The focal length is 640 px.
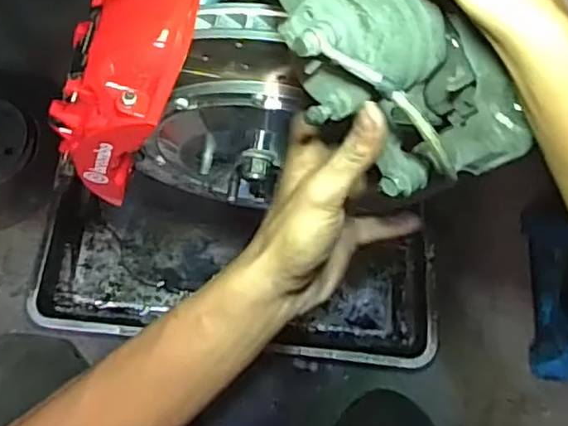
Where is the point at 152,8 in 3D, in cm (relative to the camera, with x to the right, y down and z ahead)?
(-9.9, -15.3, 45.7)

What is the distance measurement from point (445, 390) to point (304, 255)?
690 millimetres

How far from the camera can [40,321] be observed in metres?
0.945

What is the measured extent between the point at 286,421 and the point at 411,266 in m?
0.297

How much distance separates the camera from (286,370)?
0.991 m

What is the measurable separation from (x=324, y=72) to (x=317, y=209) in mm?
87

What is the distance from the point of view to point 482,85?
0.393 m

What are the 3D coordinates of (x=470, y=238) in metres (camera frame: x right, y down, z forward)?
(0.281, 0.032, 1.037)

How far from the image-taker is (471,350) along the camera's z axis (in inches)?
40.63

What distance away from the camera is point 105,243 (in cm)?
102.1

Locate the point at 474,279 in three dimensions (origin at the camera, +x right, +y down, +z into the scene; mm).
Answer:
(284, 95, 1041)

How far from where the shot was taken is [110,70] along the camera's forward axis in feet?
1.564

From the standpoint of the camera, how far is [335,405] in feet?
3.254

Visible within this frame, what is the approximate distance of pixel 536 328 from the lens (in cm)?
103.9

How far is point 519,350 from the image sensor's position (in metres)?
1.028

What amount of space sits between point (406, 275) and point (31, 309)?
1.882ft
